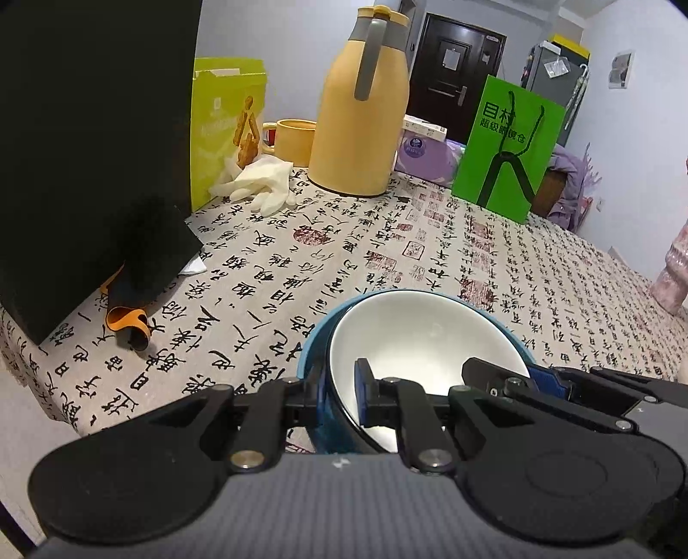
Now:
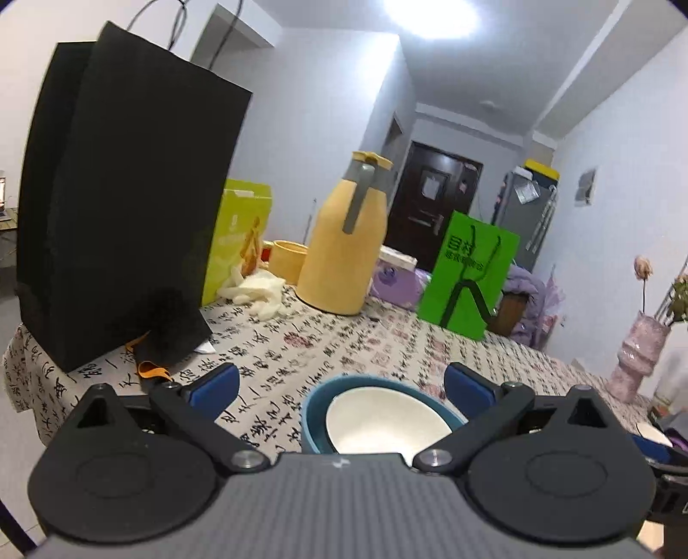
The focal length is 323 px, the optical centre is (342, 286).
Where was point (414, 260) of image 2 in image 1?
[444, 130]
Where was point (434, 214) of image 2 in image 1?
[456, 85]
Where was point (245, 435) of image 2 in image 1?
[242, 387]
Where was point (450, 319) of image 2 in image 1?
[489, 197]
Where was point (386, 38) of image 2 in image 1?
out of view
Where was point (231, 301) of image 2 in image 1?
[228, 199]
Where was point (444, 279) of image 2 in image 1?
[481, 151]
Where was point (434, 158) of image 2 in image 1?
[452, 29]
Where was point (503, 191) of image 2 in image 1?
[530, 64]
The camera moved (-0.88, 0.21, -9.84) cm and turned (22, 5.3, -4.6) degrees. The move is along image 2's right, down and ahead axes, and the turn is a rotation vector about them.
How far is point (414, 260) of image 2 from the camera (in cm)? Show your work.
Match in image 1: (444, 130)
Lens distortion: too large to triangulate
Estimated depth ≈ 81.4 cm
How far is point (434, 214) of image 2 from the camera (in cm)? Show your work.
Match in image 1: (456, 85)
Lens distortion: too large to triangulate
Estimated depth ≈ 497.4 cm
